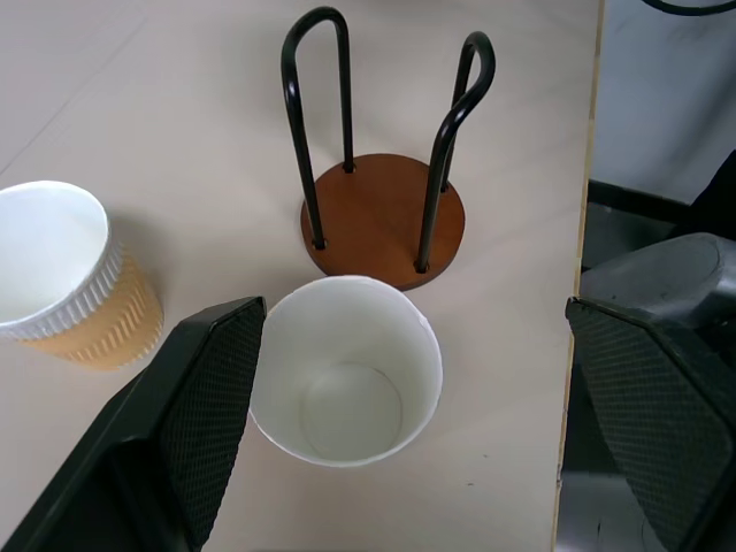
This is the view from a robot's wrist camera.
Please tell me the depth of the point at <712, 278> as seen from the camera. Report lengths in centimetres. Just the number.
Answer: 33
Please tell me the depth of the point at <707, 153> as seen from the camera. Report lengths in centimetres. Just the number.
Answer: 91
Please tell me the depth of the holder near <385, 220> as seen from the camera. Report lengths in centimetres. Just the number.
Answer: 29
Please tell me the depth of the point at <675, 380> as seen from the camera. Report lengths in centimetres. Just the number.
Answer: 7
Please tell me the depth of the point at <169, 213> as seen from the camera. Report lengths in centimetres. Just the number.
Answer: 31
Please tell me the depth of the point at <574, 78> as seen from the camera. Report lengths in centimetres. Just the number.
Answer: 36
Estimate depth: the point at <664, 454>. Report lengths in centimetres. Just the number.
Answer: 7
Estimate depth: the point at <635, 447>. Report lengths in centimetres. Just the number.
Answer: 8
